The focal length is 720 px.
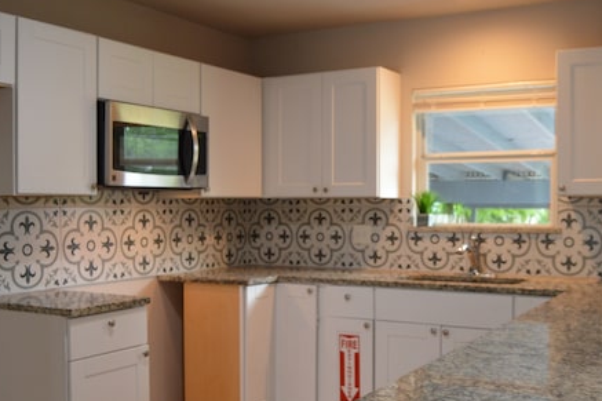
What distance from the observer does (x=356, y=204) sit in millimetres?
4668

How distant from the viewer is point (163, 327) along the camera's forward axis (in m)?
4.36

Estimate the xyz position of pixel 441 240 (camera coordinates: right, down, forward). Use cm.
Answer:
(86, 24, 436)

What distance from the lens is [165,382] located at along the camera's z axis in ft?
14.4

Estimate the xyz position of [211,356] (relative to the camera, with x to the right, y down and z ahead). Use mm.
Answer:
(-506, 884, 4124)

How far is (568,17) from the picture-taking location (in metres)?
4.01

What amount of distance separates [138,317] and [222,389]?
3.06 ft

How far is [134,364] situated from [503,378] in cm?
211

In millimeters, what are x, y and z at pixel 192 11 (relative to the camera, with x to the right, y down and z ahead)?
(-642, -1119, 4408)

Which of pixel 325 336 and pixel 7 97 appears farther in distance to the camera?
pixel 325 336

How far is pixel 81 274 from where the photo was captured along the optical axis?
390 centimetres

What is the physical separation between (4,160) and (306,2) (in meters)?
1.87

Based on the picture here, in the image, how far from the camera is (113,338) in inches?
127

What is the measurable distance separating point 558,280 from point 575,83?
1052mm

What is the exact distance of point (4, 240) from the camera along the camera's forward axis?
11.5ft

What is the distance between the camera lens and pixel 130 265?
418 cm

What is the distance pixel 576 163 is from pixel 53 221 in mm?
2686

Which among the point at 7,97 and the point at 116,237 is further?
the point at 116,237

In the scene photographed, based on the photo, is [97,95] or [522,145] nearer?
[97,95]

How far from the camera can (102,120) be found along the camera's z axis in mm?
3510

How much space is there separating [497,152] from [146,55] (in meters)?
2.07
